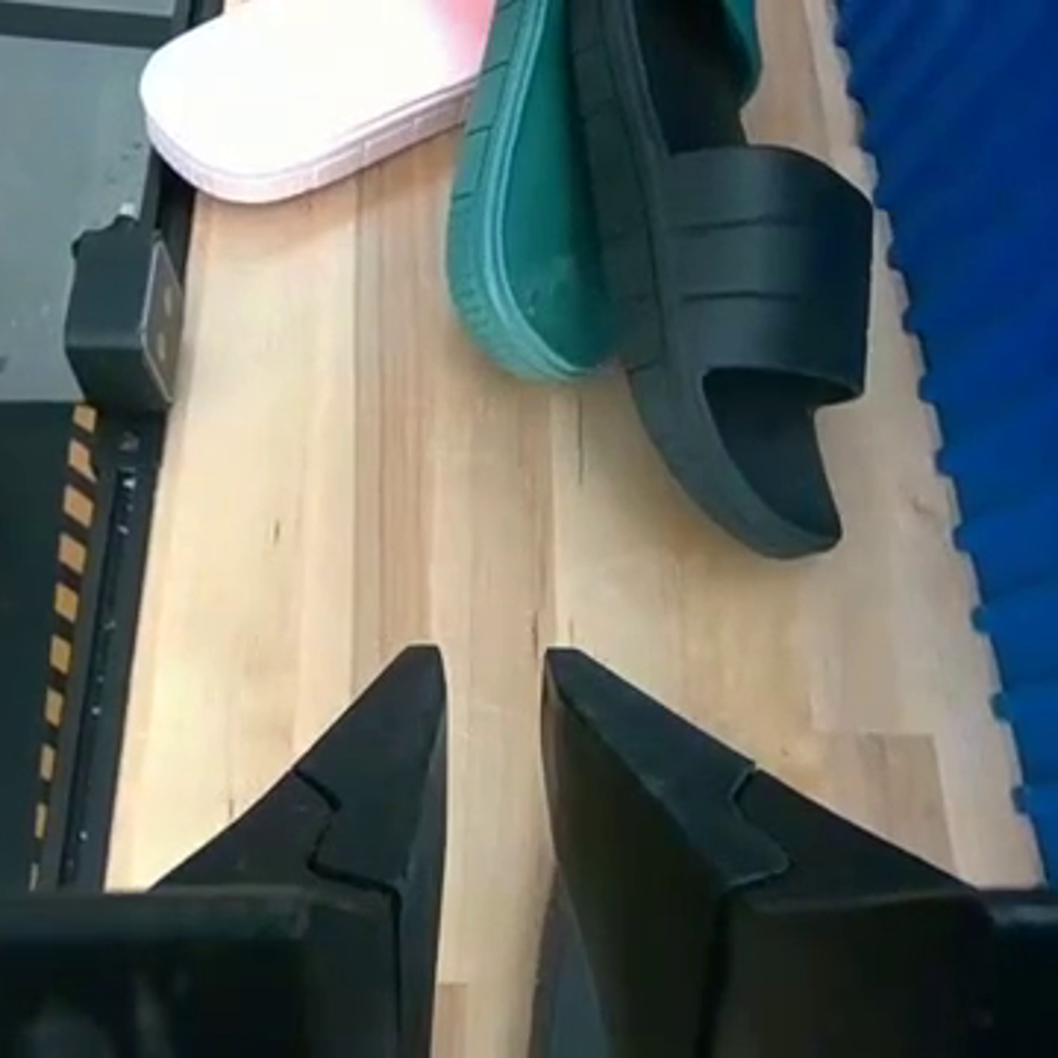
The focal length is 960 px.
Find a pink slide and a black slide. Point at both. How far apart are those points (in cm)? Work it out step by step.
Pink slide: at (295, 89), depth ≈ 36.4 cm
Black slide: at (733, 221), depth ≈ 28.7 cm
Gap in the image plane ≈ 16.1 cm
Depth gap = 36.4 − 28.7 = 7.7 cm
Straight-line distance = √(gap in the image plane² + depth gap²) = √(16.1² + 7.7²) = 17.8 cm
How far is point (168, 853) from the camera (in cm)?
28.9
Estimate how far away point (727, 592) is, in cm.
34.3
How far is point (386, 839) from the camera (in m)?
0.066
